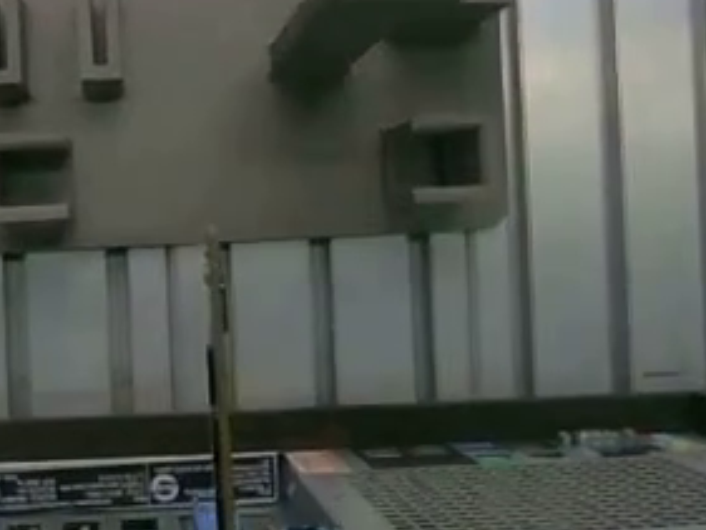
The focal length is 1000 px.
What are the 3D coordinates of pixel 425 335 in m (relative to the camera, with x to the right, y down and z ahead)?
(0.027, 0.028, 0.403)

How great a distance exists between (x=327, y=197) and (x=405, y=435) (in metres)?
0.095

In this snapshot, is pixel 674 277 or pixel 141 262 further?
pixel 674 277

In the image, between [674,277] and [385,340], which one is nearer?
[385,340]

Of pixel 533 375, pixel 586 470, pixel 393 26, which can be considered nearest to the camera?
pixel 393 26

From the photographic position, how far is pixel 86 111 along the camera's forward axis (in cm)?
36.8

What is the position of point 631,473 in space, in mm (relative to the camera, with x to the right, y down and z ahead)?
(86, 66, 333)

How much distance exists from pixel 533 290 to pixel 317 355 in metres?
0.090

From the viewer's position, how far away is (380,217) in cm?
39.4

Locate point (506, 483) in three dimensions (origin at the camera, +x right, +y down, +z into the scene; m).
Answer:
(0.046, 0.067, 0.320)

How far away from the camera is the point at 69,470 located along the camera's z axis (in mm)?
355

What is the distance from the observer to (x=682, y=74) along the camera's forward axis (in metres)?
0.427

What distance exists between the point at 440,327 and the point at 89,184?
0.149 meters

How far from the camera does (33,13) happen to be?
363 millimetres

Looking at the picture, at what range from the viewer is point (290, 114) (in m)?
0.385

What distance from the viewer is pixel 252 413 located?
0.372 metres

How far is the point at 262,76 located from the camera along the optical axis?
1.255 ft

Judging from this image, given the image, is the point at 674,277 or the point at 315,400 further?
the point at 674,277

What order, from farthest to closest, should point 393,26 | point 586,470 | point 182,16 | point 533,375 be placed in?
1. point 533,375
2. point 182,16
3. point 586,470
4. point 393,26

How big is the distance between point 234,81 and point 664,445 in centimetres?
20.5

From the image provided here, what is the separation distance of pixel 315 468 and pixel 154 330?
3.42 inches

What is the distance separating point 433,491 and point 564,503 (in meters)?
0.038

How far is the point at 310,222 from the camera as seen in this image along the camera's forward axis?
15.28 inches
